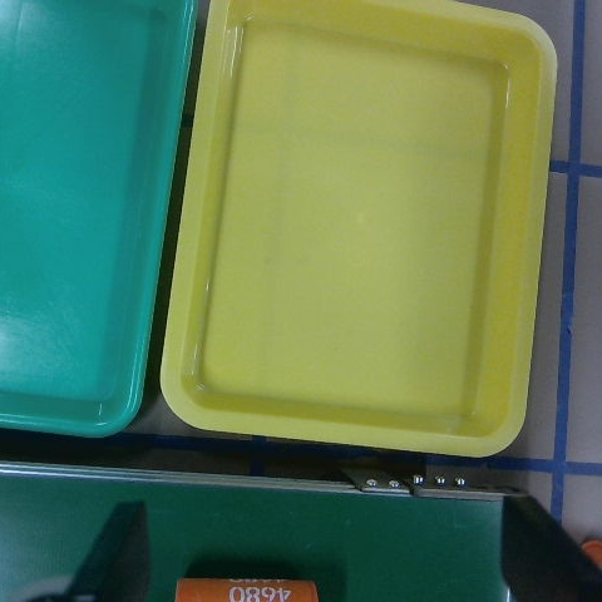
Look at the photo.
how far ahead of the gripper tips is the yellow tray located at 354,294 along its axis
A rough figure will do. 0.29 meters.
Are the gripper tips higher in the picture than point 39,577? Yes.
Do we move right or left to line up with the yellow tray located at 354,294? Right.
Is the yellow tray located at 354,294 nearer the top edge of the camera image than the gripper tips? Yes.
